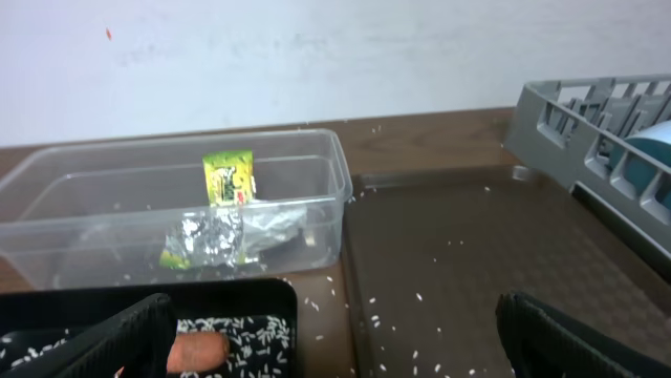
Is the light blue cup at (651, 141) within a radius of 100 centimeters around the gripper fingertips? Return a boolean.
Answer: true
